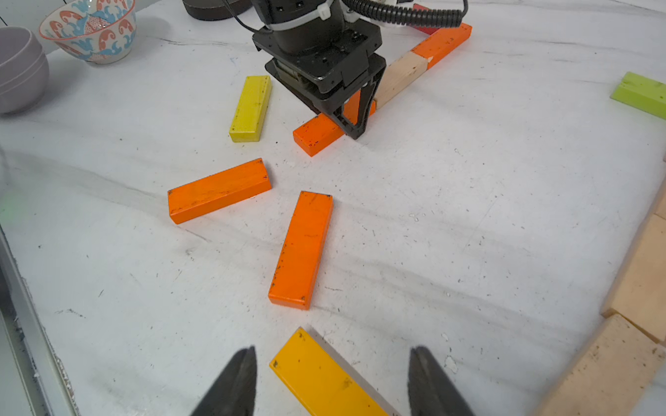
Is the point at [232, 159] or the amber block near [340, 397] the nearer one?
amber block near [340, 397]
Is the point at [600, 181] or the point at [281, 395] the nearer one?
point at [281, 395]
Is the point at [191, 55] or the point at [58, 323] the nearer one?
point at [58, 323]
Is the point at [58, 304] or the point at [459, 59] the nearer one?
point at [58, 304]
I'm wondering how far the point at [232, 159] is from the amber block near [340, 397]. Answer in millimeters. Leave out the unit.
225
